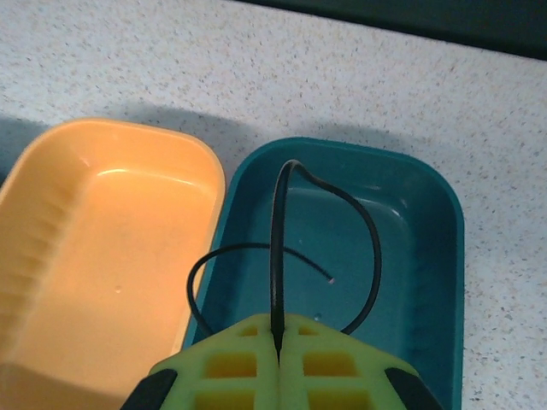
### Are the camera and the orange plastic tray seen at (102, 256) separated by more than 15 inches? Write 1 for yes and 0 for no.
0

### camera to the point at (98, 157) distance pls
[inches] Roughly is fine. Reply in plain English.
About 12 inches.

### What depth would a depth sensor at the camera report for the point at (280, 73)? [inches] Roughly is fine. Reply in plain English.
Roughly 14 inches.

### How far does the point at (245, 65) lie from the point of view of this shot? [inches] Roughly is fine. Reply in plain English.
Around 14 inches.

